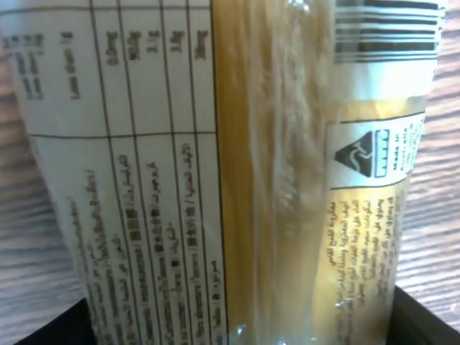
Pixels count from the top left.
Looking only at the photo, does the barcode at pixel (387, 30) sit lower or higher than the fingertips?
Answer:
higher
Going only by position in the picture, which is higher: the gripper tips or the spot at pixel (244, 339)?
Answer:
the gripper tips
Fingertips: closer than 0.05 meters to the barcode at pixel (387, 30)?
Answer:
no
